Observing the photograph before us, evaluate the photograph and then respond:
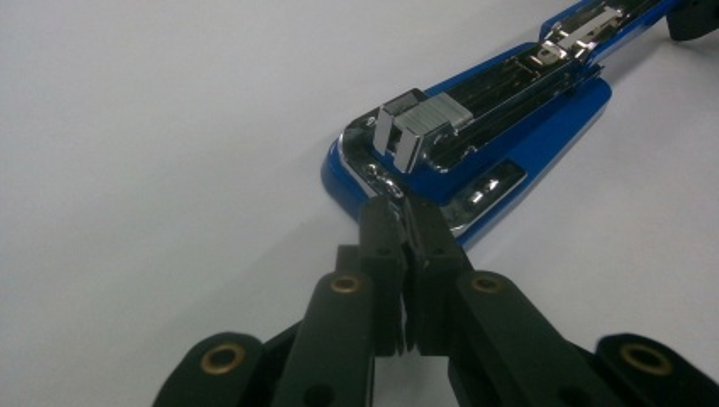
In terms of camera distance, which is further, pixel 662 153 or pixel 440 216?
pixel 662 153

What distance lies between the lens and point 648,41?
215 mm

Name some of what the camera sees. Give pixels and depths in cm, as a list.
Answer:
- stapler [473,144]: 11.6 cm

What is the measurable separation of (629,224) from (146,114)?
7.48 inches

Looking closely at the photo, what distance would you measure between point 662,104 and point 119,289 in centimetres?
24.4

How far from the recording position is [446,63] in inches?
7.22

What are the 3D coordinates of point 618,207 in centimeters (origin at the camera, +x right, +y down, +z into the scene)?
(10.0, 0.2, 14.1)

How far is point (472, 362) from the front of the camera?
0.064 metres

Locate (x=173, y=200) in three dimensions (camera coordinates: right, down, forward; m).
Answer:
(-0.062, -0.001, 0.123)

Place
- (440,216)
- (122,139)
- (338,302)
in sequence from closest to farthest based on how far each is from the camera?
(338,302) < (440,216) < (122,139)

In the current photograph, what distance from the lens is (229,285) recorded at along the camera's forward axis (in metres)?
0.109

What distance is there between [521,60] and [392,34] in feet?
0.260

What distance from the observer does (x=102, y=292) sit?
10.4 centimetres

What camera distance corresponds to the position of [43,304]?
100mm

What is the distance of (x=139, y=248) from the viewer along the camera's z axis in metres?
0.112

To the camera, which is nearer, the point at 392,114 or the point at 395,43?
the point at 392,114

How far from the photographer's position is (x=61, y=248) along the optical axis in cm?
10.9
